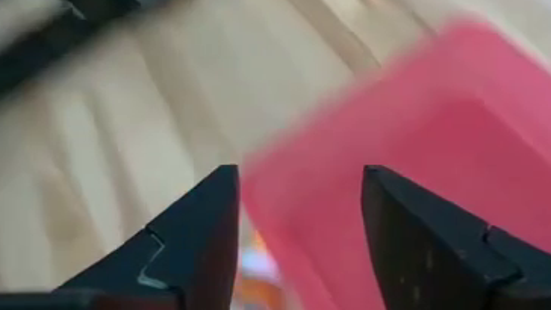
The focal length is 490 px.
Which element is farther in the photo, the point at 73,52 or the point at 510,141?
the point at 73,52

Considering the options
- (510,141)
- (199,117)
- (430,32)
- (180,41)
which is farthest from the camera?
(180,41)

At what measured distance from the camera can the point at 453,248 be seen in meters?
0.07

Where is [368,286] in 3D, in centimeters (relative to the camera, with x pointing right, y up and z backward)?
(5.8, -8.1, -31.7)

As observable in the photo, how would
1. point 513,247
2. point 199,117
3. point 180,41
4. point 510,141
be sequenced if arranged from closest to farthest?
1. point 513,247
2. point 510,141
3. point 199,117
4. point 180,41

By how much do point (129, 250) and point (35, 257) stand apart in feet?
1.26

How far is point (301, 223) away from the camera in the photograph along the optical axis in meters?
0.35

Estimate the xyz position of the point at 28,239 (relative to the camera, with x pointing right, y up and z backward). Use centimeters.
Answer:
(-20.7, -7.0, -41.4)

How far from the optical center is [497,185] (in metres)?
0.32

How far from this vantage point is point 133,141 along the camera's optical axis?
16.76 inches

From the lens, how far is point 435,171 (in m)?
0.34

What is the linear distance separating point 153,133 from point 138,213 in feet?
0.23

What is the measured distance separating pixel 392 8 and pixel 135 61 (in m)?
0.24

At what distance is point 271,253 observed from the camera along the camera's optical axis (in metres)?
0.34

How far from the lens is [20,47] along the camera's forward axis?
0.50 meters

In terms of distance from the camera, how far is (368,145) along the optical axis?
35.7cm

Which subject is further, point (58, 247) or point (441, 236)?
point (58, 247)

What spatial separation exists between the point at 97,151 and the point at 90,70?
10.0 cm

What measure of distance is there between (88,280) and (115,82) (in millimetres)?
433

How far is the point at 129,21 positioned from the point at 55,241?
22.8cm

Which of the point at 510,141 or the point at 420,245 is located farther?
the point at 510,141

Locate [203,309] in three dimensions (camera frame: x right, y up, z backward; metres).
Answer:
(-0.010, -0.022, -0.072)

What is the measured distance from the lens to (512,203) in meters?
0.31
